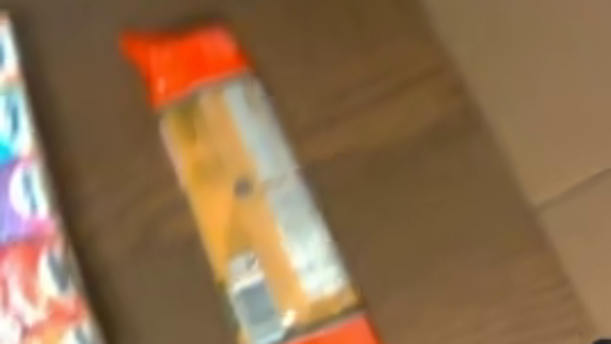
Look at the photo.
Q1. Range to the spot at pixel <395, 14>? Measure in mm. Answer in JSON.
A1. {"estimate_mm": 622}

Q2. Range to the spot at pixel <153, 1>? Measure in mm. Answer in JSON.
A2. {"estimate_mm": 575}

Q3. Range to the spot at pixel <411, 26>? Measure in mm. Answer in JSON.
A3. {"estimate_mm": 623}

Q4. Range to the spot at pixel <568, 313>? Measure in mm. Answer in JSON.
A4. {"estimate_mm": 580}

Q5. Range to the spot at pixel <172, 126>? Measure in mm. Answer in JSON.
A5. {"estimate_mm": 518}

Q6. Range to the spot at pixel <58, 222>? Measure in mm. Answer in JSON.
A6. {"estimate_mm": 455}

